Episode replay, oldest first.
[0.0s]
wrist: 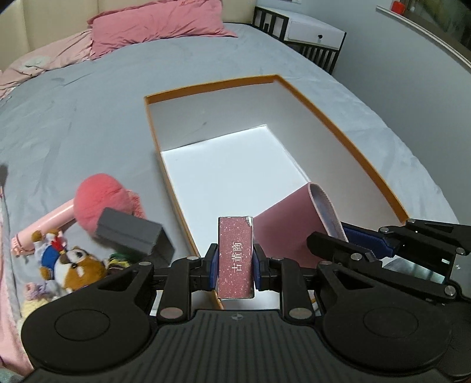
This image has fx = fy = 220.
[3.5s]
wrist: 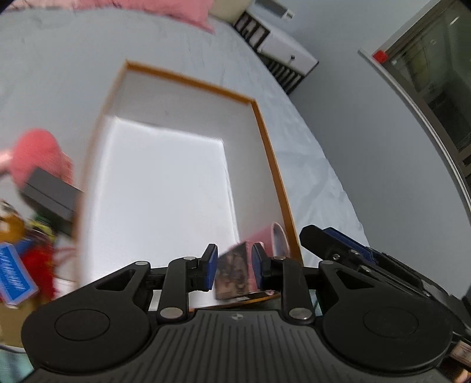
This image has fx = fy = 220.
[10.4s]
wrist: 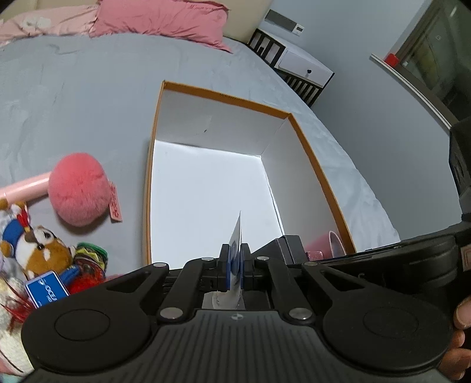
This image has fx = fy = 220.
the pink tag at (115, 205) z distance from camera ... 256 mm.
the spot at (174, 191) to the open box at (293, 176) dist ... 184 mm.
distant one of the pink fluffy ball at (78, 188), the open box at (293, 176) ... The open box.
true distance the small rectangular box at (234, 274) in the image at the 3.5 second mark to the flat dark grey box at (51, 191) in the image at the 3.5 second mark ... 212 mm.
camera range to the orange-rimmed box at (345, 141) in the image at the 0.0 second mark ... 250 mm.
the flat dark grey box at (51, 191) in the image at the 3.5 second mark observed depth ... 156 mm.
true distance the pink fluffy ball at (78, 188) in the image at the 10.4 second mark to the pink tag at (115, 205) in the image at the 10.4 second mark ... 73 mm.
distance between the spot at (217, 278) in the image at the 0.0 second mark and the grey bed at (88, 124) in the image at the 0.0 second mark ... 478 mm.
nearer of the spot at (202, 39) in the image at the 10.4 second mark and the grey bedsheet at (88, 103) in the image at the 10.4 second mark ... The grey bedsheet at (88, 103) in the image at the 10.4 second mark.
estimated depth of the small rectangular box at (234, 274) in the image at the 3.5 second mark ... 233 mm.
